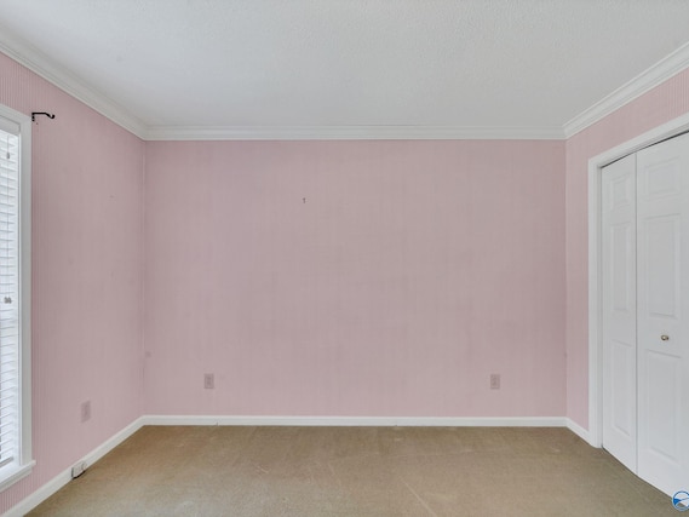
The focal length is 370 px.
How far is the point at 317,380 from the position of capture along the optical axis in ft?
10.3

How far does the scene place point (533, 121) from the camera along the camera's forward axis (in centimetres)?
291

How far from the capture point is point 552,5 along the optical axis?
1.61 meters

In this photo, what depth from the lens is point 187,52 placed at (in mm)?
2044

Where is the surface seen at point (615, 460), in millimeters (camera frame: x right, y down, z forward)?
(1850, 1378, 2475)

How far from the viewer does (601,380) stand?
2654 mm

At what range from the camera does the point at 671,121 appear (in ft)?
6.63

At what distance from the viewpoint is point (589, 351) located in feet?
9.01

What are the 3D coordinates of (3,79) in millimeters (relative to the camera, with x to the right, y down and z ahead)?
(-1720, -905, 1954)

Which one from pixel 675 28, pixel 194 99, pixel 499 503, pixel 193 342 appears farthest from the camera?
pixel 193 342

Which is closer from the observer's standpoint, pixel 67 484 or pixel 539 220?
pixel 67 484

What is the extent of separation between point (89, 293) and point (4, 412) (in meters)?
0.81

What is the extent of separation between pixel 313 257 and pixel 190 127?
148 centimetres

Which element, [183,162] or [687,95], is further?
[183,162]

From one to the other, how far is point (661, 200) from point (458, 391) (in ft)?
6.41

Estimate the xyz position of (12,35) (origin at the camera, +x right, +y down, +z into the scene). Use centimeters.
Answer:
(-165, -111, 193)

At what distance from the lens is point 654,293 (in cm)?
218

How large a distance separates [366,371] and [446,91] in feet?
7.22

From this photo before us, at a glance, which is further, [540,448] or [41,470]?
[540,448]

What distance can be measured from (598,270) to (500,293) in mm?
717

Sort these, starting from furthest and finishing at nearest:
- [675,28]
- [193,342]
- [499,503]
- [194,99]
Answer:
1. [193,342]
2. [194,99]
3. [499,503]
4. [675,28]

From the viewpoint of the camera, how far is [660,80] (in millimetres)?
2091

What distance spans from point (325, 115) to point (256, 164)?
75cm
